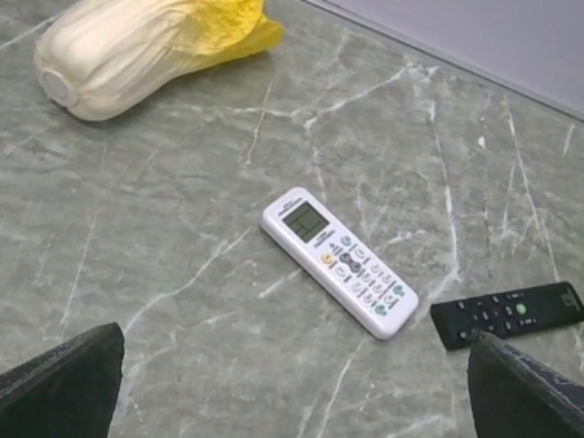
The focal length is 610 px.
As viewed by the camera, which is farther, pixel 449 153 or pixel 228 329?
pixel 449 153

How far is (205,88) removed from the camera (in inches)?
20.71

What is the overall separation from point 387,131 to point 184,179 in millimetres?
209

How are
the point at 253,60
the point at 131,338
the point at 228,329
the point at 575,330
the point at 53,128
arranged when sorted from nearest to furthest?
the point at 131,338 < the point at 228,329 < the point at 53,128 < the point at 575,330 < the point at 253,60

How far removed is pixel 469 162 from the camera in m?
0.590

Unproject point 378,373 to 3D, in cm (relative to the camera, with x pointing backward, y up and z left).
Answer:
(-42.6, -11.2, -6.2)

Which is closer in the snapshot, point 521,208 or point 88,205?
point 88,205

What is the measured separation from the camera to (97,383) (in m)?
0.131

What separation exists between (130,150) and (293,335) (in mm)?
186

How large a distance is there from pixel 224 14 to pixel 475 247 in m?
0.285

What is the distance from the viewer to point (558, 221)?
23.08 inches

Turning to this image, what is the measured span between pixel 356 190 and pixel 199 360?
0.209 m

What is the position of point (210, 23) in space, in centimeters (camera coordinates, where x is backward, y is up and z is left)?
(-48.1, 14.9, 6.2)

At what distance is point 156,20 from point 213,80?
96mm

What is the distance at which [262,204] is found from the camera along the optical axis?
0.477 m

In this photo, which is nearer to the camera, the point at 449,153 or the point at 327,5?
the point at 449,153

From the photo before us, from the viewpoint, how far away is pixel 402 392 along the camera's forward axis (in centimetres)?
42.4

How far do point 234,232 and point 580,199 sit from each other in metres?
0.379

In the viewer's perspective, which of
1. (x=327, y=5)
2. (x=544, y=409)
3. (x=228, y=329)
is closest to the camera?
(x=544, y=409)

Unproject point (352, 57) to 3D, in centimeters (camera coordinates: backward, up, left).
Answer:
(-61.7, 16.0, -6.1)

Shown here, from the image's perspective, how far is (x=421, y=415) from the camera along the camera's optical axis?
418 millimetres

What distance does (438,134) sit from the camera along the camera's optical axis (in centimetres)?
59.6

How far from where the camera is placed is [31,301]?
37.7 centimetres
